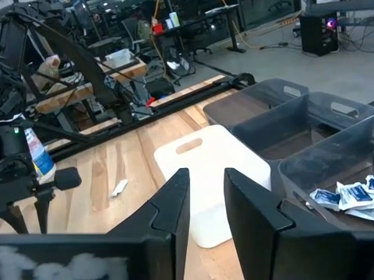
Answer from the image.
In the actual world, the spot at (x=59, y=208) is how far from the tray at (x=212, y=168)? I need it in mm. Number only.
353
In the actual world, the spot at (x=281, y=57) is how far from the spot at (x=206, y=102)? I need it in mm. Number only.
3284
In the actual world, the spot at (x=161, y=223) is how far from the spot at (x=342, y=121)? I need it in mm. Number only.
474
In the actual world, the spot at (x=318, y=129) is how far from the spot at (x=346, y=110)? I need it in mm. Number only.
75
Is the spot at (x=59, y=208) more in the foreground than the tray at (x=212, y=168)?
No.
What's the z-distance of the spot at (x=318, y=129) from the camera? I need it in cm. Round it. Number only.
49
